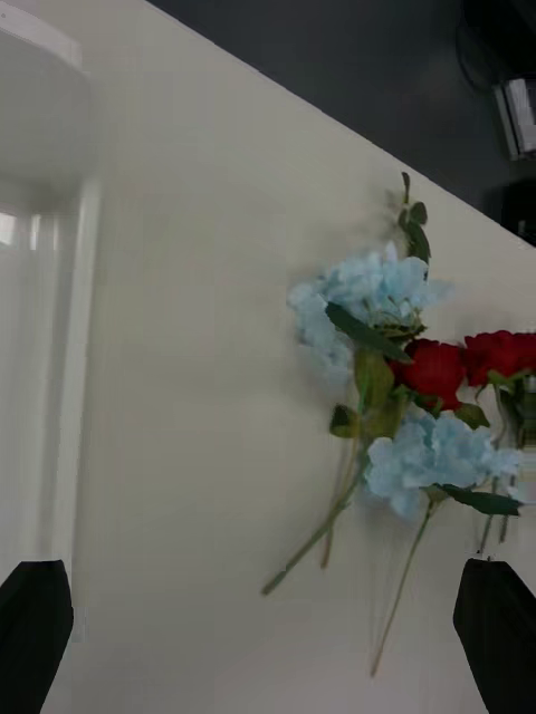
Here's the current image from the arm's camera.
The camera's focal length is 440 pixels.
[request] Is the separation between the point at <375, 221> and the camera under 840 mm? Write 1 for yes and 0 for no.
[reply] 1
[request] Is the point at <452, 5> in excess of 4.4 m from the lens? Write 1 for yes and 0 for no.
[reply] 0
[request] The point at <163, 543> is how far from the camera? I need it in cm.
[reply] 34
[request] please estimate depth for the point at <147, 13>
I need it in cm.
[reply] 36
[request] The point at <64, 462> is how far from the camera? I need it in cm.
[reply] 27
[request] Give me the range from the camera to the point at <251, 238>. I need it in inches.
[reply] 16
